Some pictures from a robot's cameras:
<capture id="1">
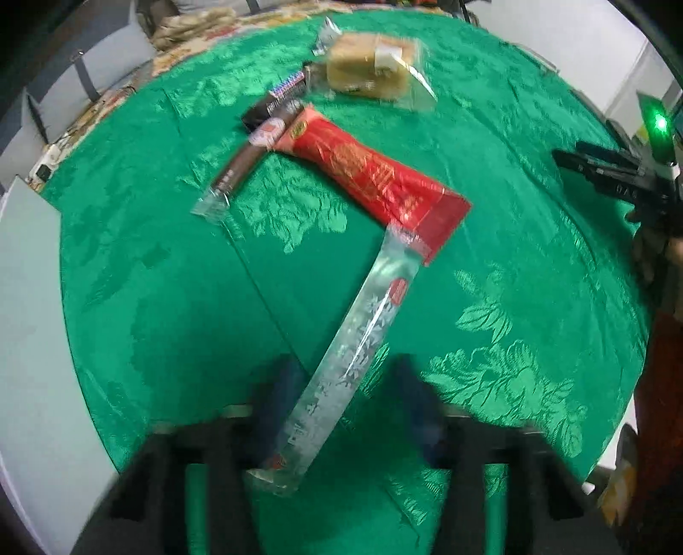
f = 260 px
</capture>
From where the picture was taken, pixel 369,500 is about twelve centimetres away.
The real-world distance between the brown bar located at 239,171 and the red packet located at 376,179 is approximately nine centimetres.
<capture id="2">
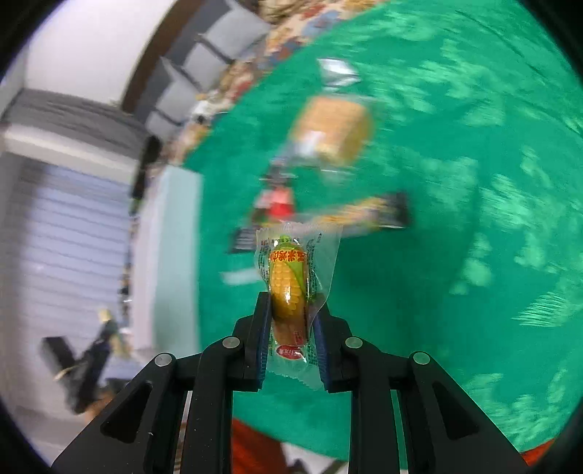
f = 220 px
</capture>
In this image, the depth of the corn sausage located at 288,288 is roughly eleven centimetres.
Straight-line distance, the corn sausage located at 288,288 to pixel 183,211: forty-seven centimetres.
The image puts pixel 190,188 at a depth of fifty-two centimetres.
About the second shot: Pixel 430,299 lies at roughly fifteen centimetres from the camera.
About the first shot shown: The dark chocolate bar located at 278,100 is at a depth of eighteen centimetres.
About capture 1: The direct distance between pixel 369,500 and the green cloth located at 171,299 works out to seventeen centimetres.
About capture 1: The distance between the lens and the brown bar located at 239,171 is sixteen centimetres.
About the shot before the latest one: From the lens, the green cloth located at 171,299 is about fifteen centimetres away.
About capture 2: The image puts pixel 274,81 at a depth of forty centimetres.
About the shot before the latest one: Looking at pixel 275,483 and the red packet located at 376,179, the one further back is the red packet located at 376,179.
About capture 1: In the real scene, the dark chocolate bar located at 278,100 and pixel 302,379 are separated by twenty-two centimetres, point to point.
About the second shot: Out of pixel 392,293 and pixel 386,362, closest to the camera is pixel 386,362.
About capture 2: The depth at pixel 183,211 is forty-nine centimetres.
